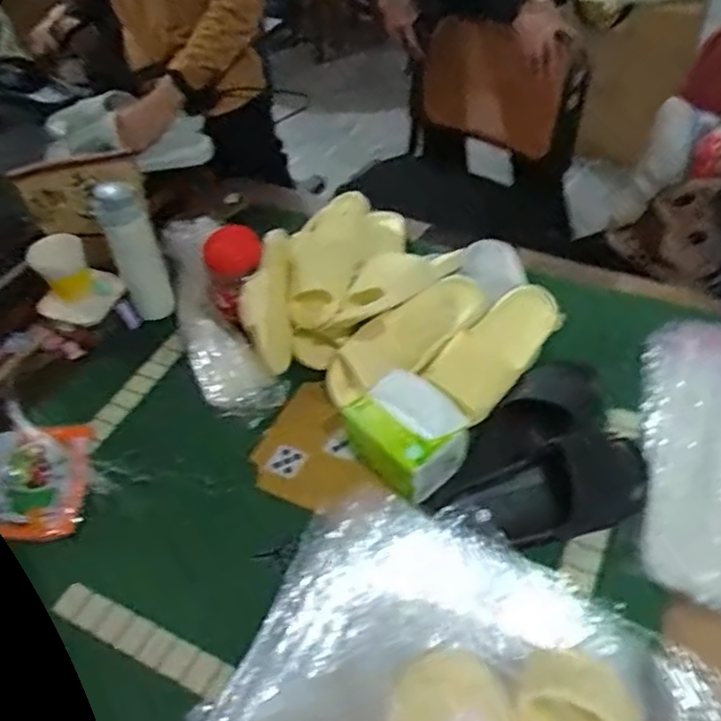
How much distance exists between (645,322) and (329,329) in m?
0.446

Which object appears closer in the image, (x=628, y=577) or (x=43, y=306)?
(x=628, y=577)

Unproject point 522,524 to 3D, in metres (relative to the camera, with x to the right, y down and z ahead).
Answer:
(0.183, 0.186, 0.801)

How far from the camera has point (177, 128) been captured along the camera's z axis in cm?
122.5

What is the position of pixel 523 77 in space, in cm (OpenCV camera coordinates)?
(35.3, -61.0, 152.4)

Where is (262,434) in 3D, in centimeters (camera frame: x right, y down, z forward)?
(-12.9, 9.7, 93.0)

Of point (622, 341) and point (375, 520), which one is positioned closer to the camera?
point (375, 520)

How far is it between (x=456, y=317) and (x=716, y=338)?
350 mm

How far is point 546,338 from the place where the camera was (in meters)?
0.967

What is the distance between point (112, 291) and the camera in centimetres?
103.0

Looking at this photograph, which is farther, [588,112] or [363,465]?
[588,112]

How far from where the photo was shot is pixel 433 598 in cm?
73.2

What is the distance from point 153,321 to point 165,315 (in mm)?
20

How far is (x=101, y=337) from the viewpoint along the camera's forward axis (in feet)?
3.484

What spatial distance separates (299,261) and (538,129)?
76.4cm

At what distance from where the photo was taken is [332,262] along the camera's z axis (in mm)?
1143

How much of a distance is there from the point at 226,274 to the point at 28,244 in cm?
28.9

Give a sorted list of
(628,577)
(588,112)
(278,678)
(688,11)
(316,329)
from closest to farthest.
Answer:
1. (278,678)
2. (628,577)
3. (316,329)
4. (688,11)
5. (588,112)

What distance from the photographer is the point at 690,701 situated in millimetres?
689

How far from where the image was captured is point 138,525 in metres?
0.851

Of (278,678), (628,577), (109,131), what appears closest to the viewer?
(278,678)

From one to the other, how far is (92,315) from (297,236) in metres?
0.331

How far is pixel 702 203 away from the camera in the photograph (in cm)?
134.0
